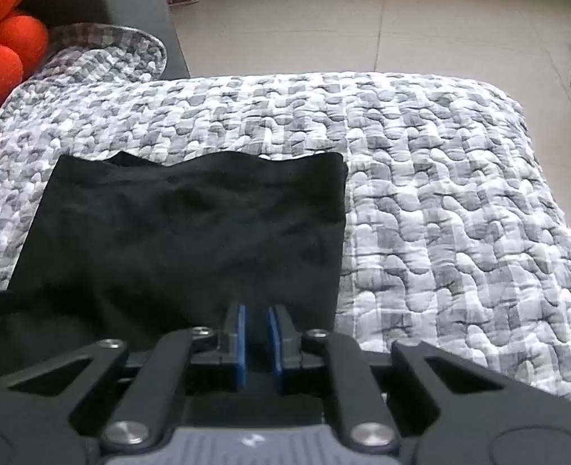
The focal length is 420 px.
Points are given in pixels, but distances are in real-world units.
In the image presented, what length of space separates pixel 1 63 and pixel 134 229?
0.443 metres

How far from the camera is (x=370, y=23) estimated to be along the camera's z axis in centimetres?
133.7

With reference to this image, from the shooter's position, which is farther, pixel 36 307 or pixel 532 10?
pixel 532 10

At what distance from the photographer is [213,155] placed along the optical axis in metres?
0.304

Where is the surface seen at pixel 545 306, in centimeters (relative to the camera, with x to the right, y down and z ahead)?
(16.0, 4.7, 21.8)

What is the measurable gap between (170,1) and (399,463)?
209.5cm

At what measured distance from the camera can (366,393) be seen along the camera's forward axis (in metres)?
0.070

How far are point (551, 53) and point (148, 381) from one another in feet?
5.014

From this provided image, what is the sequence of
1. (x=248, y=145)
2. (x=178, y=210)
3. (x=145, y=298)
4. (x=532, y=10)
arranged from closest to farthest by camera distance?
(x=145, y=298) → (x=178, y=210) → (x=248, y=145) → (x=532, y=10)

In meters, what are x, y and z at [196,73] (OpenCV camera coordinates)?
(-0.287, -0.520, 1.277)

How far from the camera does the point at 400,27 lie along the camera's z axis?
129.2 cm

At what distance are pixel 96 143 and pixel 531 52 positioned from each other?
1.354 metres

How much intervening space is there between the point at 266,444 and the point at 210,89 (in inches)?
16.42

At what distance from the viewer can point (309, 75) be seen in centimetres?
42.2

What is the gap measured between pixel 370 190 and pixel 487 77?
101.5cm

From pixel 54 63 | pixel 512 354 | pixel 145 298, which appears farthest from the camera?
pixel 54 63

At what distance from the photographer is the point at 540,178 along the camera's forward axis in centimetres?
30.0

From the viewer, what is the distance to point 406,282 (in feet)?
0.806

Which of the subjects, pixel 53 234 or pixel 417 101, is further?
pixel 417 101

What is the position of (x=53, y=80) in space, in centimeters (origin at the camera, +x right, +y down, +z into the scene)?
(-34.0, -22.4, 52.0)

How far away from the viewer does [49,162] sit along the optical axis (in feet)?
1.238

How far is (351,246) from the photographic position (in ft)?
0.873

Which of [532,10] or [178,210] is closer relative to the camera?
[178,210]
